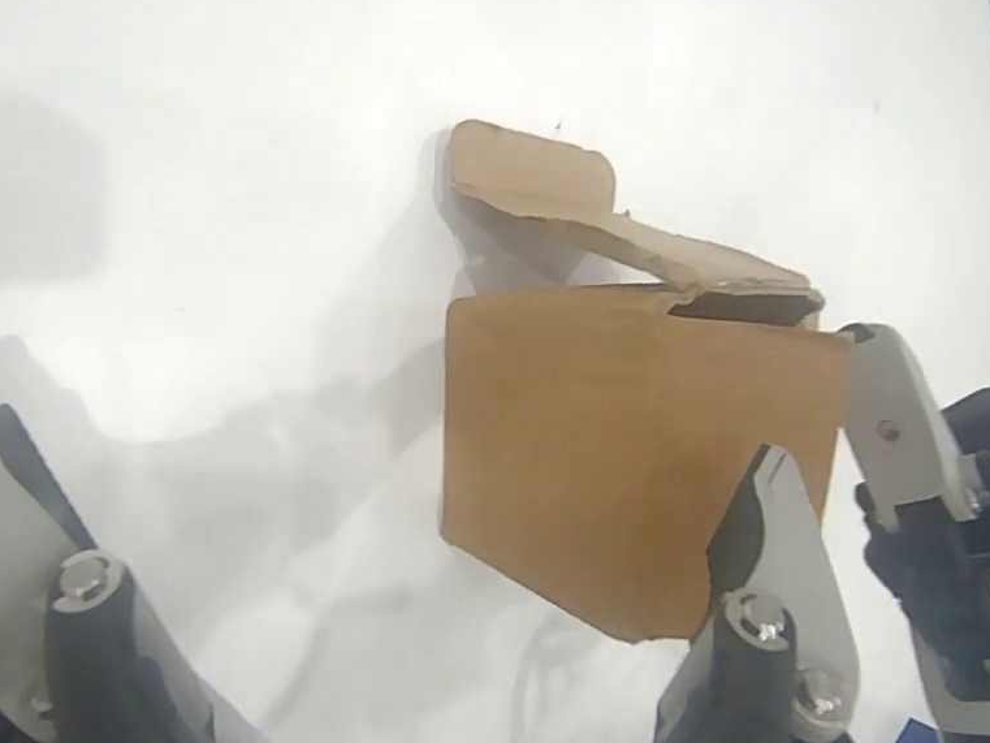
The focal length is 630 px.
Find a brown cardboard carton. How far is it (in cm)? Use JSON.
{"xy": [608, 422], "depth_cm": 15.0}
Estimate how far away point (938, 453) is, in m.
0.151
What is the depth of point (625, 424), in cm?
14.6
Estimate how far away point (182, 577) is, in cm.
17.0
